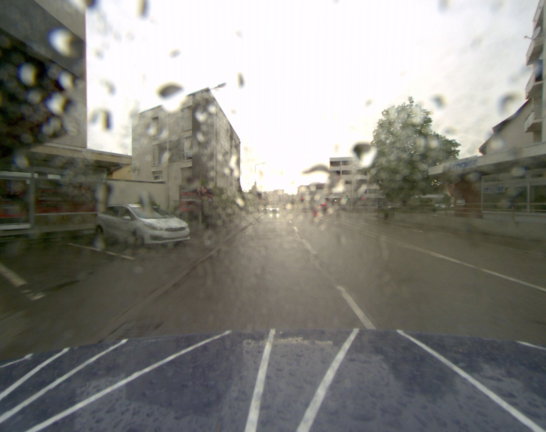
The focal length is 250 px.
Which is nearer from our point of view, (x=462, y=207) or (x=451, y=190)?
(x=462, y=207)

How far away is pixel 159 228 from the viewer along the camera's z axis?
8240mm

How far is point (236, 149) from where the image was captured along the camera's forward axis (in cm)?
3565

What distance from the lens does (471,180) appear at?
16.5m

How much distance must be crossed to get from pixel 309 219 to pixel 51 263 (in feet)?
64.7

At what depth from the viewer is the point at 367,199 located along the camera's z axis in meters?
62.0

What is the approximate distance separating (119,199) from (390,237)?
2155 centimetres

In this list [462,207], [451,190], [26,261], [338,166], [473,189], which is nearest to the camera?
[26,261]

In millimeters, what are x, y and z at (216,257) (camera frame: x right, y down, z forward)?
(-1779, 1291, 7928)

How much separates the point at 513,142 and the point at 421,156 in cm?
733

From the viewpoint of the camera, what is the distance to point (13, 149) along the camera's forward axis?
4656 millimetres

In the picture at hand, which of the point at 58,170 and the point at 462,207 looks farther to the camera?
the point at 462,207

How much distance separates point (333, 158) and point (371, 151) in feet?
133

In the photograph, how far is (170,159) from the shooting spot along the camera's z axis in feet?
80.6

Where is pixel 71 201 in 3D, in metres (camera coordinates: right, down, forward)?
(-9.67, -0.71, 11.91)

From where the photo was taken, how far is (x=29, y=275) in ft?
18.5

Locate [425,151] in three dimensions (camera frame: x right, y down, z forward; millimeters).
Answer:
(16525, -7006, 26419)

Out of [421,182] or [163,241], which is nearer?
[163,241]

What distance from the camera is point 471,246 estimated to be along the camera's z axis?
926cm

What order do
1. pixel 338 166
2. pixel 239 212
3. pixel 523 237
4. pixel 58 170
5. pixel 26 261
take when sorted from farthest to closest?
pixel 338 166 → pixel 239 212 → pixel 58 170 → pixel 523 237 → pixel 26 261

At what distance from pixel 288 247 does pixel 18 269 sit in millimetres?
7461

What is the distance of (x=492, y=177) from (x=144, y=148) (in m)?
30.8

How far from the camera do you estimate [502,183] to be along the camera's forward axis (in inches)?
555
